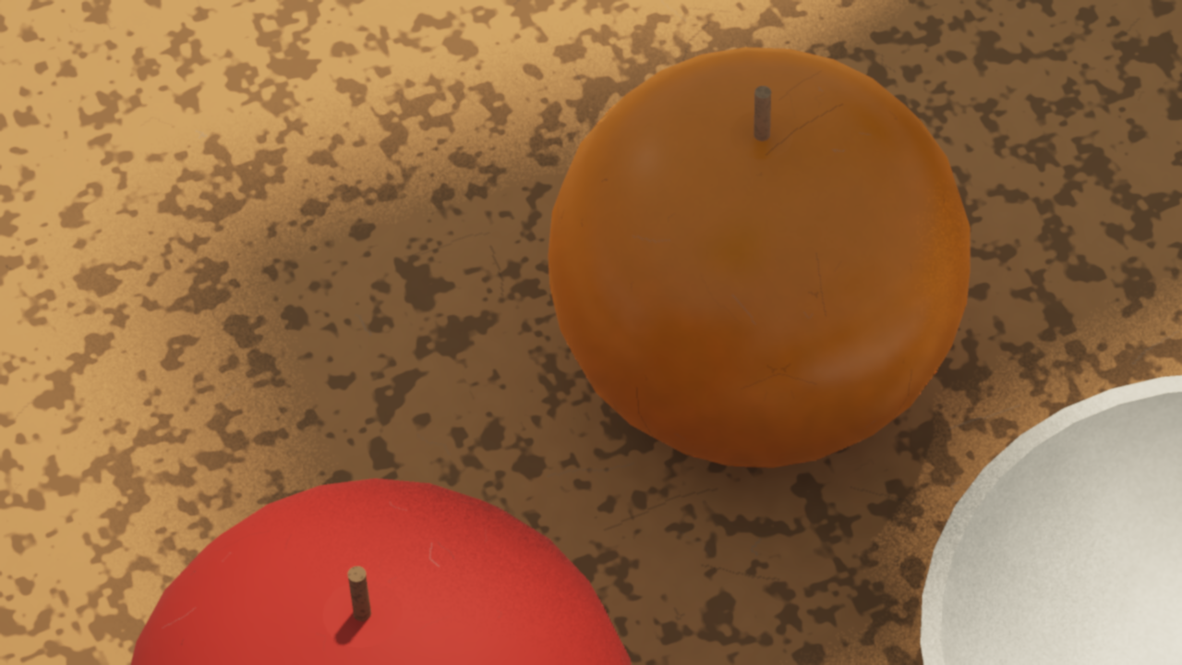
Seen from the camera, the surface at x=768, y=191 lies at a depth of 22in.
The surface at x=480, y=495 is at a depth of 23in.
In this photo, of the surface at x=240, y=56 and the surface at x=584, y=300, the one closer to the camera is the surface at x=584, y=300.
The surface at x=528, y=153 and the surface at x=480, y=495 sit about 3in from each other.
